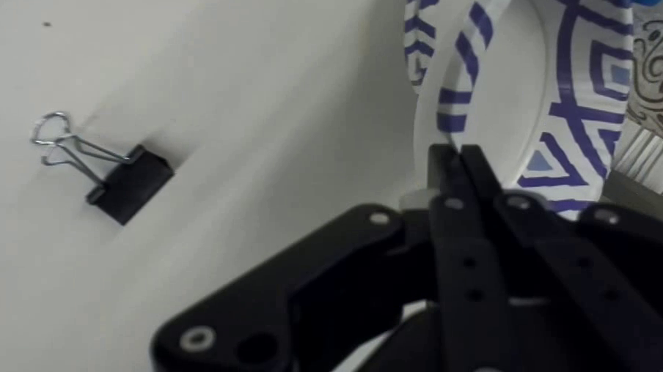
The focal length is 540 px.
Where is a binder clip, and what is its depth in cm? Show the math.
Location: (121, 193)
Opposite edges: (37, 122), (151, 197)
Span in pixels = √((151 - 37)² + (197 - 122)²) = 136 px
True span ≈ 5.5 cm
Depth = focal length × true span / span in pixels = 540 × 5.5 / 136 = 21.8 cm
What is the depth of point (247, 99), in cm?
26.6
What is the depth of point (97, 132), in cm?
23.1
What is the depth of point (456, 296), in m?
0.088
